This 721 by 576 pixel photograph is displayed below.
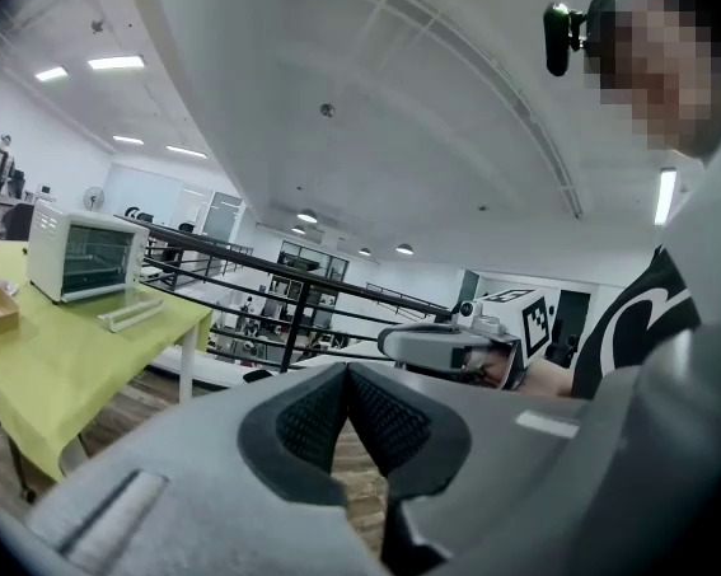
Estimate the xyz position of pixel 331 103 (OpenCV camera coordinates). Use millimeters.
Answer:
(-323, -2296, 1770)

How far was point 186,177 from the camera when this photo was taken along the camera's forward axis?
3.478 m

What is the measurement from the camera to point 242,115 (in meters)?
1.487

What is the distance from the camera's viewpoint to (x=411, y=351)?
173 mm

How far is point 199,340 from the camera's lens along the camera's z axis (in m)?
0.725

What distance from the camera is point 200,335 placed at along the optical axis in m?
0.721

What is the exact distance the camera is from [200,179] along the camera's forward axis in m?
3.721

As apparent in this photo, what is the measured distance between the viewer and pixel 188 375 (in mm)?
710

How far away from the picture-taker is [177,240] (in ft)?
2.949

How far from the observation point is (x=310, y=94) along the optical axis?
64.84 inches
